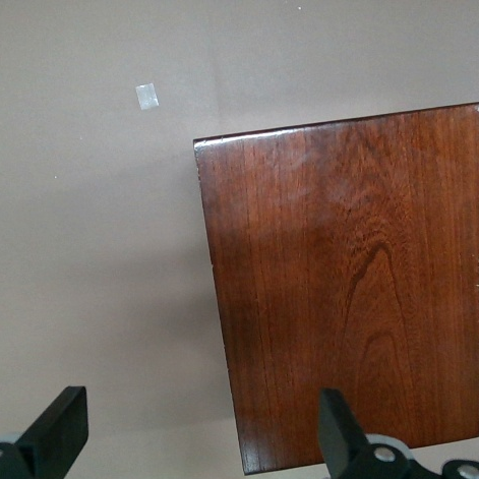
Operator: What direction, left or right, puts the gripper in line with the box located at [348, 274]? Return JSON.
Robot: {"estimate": "right"}
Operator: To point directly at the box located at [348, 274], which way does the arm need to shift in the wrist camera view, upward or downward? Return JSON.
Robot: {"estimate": "up"}
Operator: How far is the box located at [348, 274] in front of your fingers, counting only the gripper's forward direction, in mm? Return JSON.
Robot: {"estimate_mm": 206}
